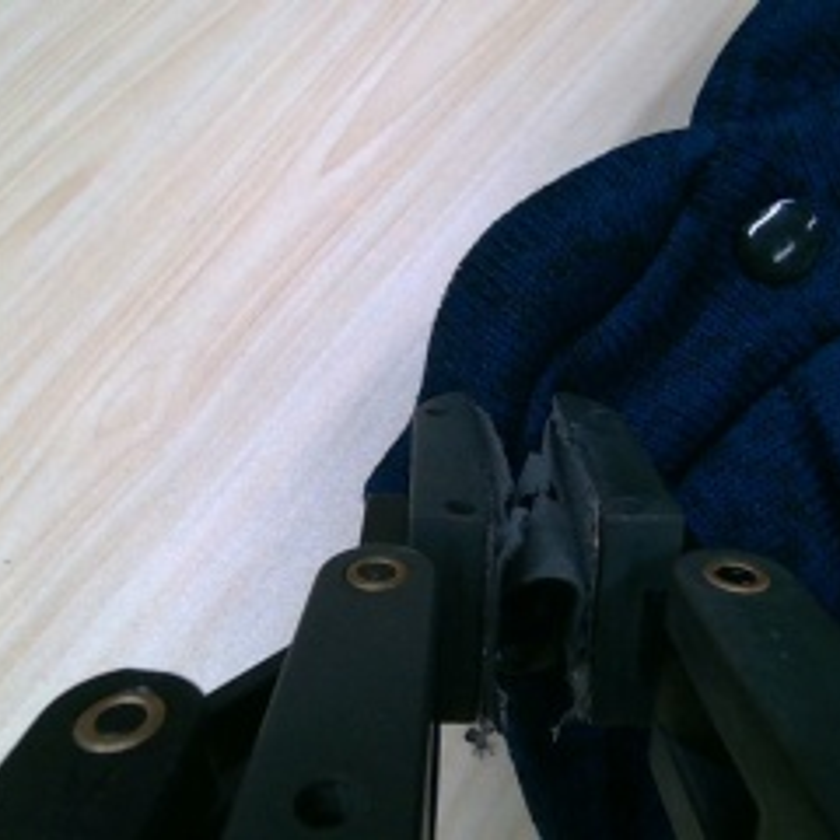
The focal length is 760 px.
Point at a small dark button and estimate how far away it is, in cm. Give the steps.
Position in the image: (778, 239)
Edge pixels: (752, 273), (811, 213)
Apparent size = sqrt((811 - 752)^2 + (273 - 213)^2) = 84 px
Actual size: about 1.0 cm
Distance from the camera = focal length * actual size / apparent size = 760 * 1.0 / 84 = 9.0 cm
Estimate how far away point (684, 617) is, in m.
0.069
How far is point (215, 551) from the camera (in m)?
0.167
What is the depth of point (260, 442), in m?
0.175
